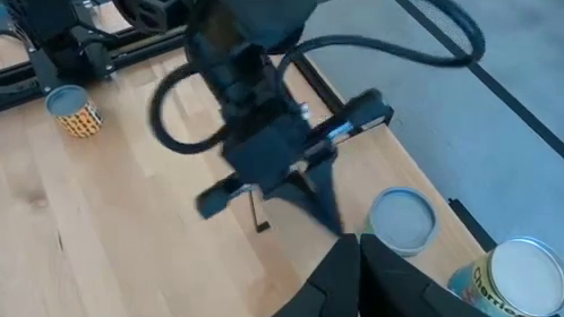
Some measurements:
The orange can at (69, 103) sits 23.1 inches from the camera.
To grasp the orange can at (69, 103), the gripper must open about 2.4 inches.
